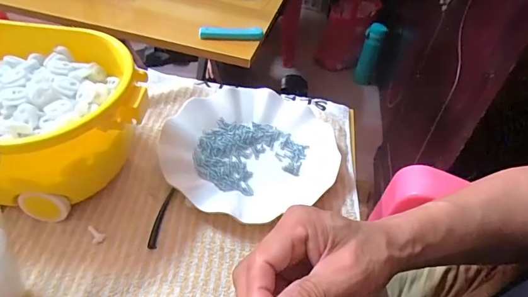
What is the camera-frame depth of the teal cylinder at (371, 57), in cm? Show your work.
Opposite edges: (379, 22), (360, 84)
True size across the view: about 23.7 cm
Size in pixels = sqrt((379 - 360)^2 + (84 - 22)^2) = 65 px
Focal length: about 390 px
Distance = focal length * true size / size in pixels = 390 * 23.7 / 65 = 142.2 cm
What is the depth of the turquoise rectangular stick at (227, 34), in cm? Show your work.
Opposite edges: (198, 33), (264, 34)
True size across the view: about 10.2 cm
Size in pixels = sqrt((264 - 198)^2 + (34 - 33)^2) = 66 px
Distance = focal length * true size / size in pixels = 390 * 10.2 / 66 = 60.3 cm
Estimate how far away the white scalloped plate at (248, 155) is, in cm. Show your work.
Opposite edges: (157, 155), (341, 155)
True size across the view: about 19.8 cm
Size in pixels = 341 - 157 = 184 px
Distance = focal length * true size / size in pixels = 390 * 19.8 / 184 = 42.0 cm
